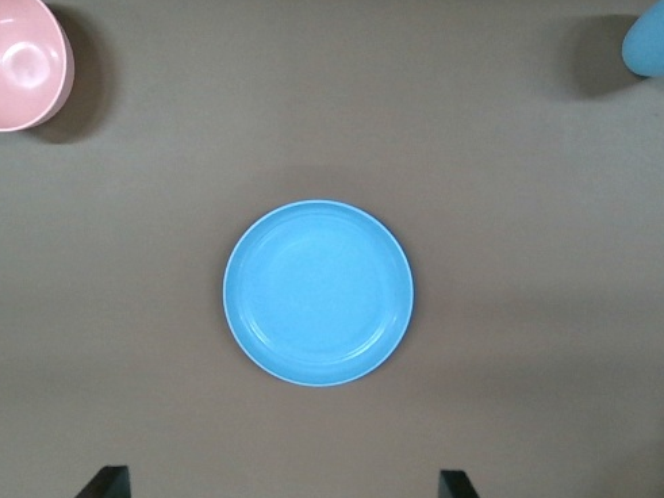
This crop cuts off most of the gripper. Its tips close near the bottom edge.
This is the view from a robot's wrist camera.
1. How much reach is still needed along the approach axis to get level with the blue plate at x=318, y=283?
405 mm
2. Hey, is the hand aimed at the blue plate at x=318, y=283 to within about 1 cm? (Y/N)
N
